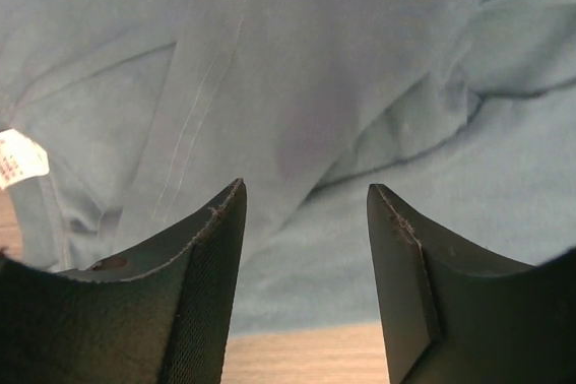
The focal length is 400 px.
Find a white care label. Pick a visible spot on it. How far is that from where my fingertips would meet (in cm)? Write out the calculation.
Where the fingertips would meet: at (309, 191), depth ≈ 14.9 cm
White care label: at (18, 157), depth ≈ 20.2 cm
Ahead = object depth - fingertip depth = 20.2 - 14.9 = 5.3 cm
Right of the fingertips ≈ -15.0 cm
Down from the fingertips ≈ -1.0 cm
Distance = √(ahead² + right² + down²) = √(5.3² + (-15.0)² + (-1.0)²) = 15.9 cm
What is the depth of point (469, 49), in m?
0.157
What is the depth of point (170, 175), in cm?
19.7
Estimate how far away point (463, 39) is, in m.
0.155
